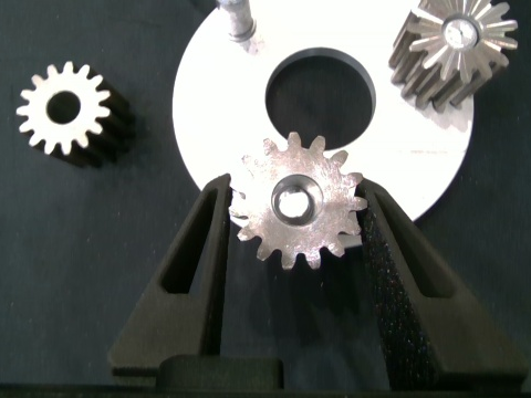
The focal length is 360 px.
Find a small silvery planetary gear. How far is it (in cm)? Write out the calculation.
Location: (299, 205)
Opposite edges: (283, 265), (317, 137)
Size in the image = √((317 − 283)² + (265 − 137)²) = 132 px
Physical size ≈ 4.0 cm
Distance = focal length × physical size / size in the image = 360 × 4.0 / 132 = 10.9 cm
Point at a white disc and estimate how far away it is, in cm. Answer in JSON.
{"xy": [407, 154], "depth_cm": 16.1}
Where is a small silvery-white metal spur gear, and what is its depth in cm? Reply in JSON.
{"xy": [448, 59], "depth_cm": 13.7}
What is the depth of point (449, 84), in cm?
14.5
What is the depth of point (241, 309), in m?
0.161
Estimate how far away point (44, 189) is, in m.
0.174
